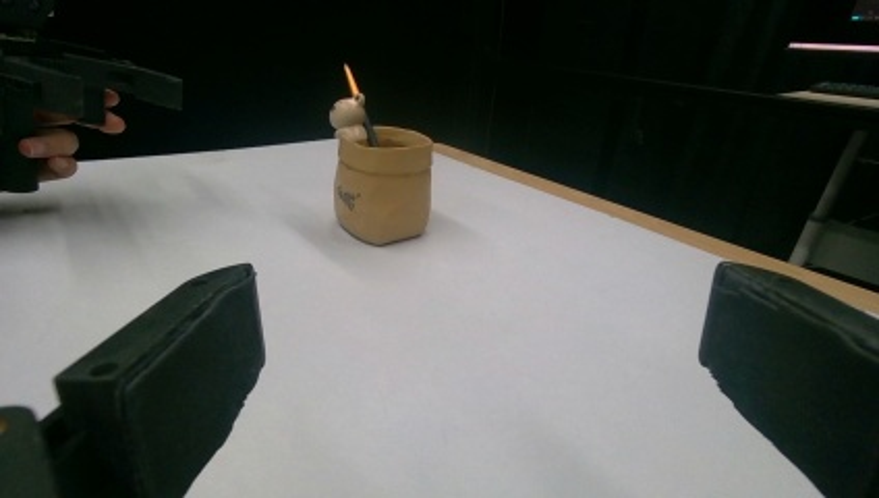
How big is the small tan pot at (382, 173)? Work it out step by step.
Real size ≈ 7.5 cm
Opposite edges: (334, 183), (430, 187)
Size in the image = √((430 - 334)² + (187 - 183)²) = 96 px
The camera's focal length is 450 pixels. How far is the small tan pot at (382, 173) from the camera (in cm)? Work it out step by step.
Depth = focal length · real size / size in the image = 450 · 7.5 / 96 = 35.2 cm
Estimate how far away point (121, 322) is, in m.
0.243
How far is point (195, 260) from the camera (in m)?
0.310
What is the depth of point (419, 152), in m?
0.332
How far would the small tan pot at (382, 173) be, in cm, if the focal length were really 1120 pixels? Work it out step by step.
Depth = focal length · real size / size in the image = 1120 · 7.5 / 96 = 87.5 cm
